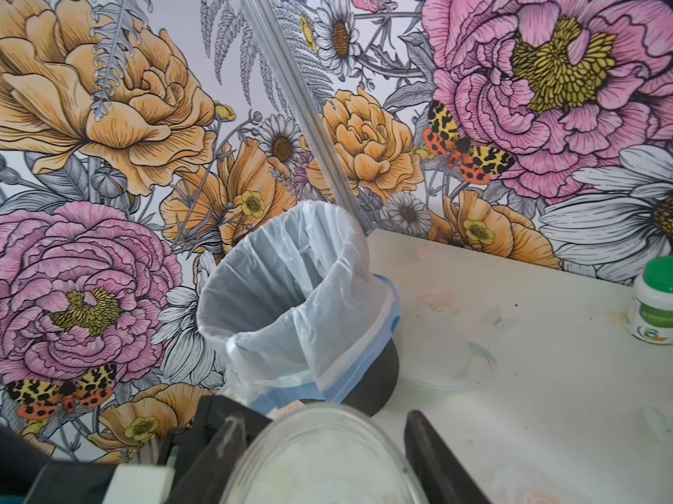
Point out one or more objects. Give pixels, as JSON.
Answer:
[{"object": "jar", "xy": [321, 458]}]

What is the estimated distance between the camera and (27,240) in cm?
43.9

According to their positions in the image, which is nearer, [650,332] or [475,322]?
[650,332]

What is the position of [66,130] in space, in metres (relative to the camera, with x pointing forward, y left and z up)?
(0.442, 0.434, 0.181)

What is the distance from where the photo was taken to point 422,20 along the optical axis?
1.320 feet

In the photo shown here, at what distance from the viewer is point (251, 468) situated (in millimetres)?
83

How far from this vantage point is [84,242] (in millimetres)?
481

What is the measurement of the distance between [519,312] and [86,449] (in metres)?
0.85

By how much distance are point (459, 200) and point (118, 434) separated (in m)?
0.83

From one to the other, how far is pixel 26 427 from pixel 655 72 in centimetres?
99.8

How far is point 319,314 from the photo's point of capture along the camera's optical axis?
10.75 inches

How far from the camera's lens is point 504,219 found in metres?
0.51

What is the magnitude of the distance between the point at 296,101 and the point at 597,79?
1.707 ft

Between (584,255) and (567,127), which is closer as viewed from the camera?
(567,127)

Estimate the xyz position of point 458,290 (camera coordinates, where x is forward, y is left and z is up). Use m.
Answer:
(0.543, -0.230, -0.068)

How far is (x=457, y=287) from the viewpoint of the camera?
1.797 feet

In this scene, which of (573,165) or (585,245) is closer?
(573,165)

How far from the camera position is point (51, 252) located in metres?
0.46
